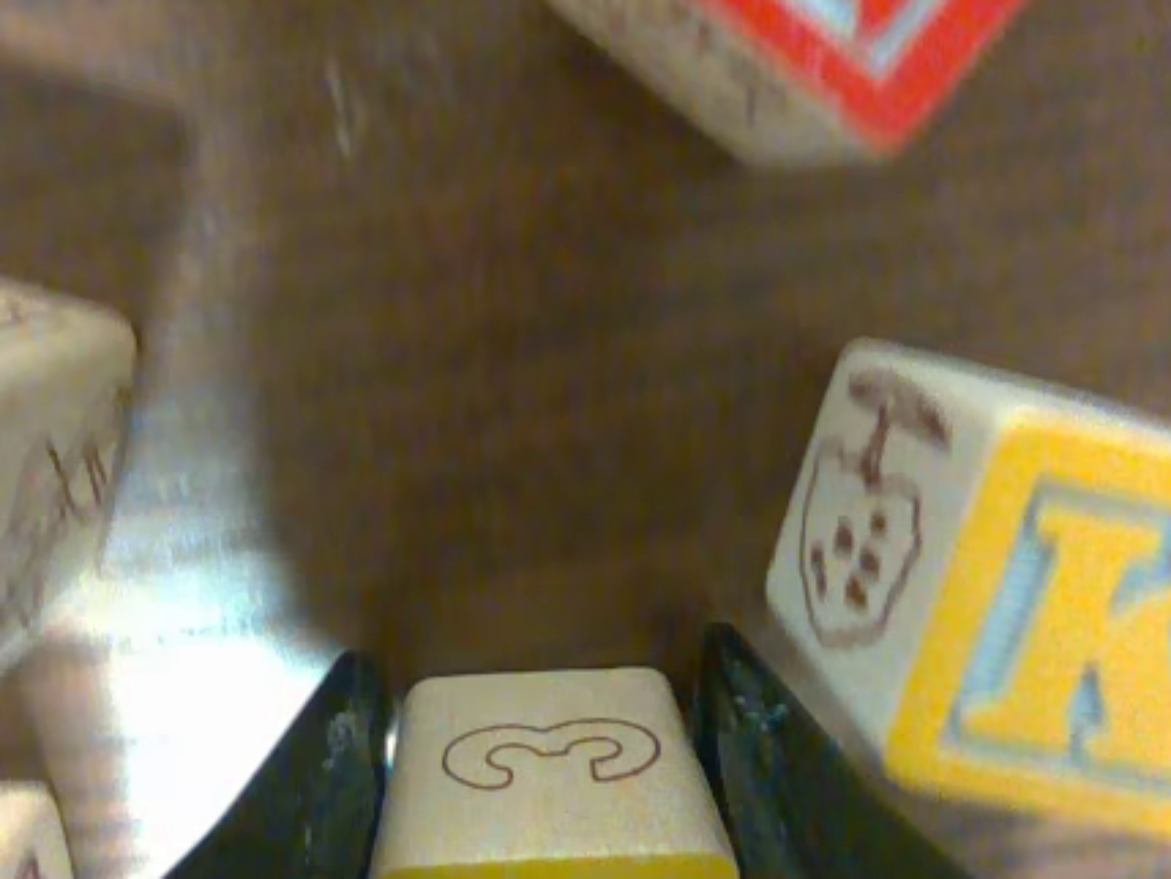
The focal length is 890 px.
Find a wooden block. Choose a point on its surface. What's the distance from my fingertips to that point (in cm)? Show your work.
Where the fingertips would meet: pixel (513, 716), depth ≈ 9.5 cm
Wooden block: pixel (552, 795), depth ≈ 7.4 cm
Forward = object depth − fingertip depth = 7.4 − 9.5 = -2.1 cm
Right of the fingertips ≈ 0.3 cm
Down from the fingertips ≈ -0.1 cm
Total distance = √(forward² + right² + down²) = √((-2.1)² + 0.3² + (-0.1)²) = 2.1 cm
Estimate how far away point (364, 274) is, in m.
0.089
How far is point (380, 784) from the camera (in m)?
0.085
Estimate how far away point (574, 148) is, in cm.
8.7
